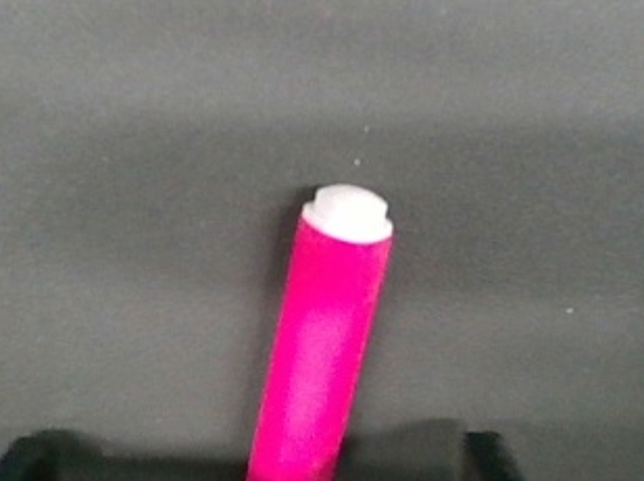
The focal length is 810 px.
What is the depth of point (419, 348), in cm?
14.5
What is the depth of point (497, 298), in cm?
14.3
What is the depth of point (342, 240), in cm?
12.7
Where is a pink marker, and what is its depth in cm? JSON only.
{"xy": [340, 250], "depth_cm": 12.7}
